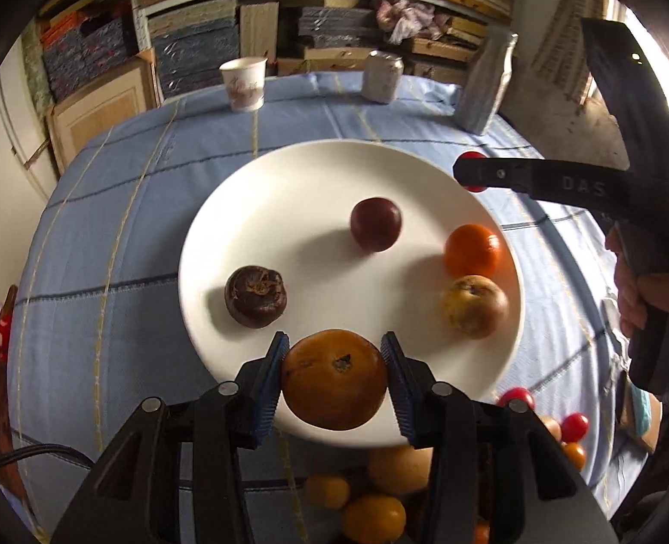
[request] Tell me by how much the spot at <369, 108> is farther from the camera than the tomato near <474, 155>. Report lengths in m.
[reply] 0.227m
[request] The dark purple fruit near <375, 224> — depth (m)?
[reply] 0.181m
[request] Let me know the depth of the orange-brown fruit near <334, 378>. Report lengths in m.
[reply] 0.091m
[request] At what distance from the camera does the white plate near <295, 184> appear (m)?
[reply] 0.231m
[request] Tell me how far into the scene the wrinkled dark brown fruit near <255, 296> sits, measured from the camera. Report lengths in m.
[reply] 0.155m
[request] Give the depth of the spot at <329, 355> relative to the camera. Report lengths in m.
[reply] 0.096m
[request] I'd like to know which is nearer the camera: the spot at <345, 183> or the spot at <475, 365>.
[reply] The spot at <475, 365>
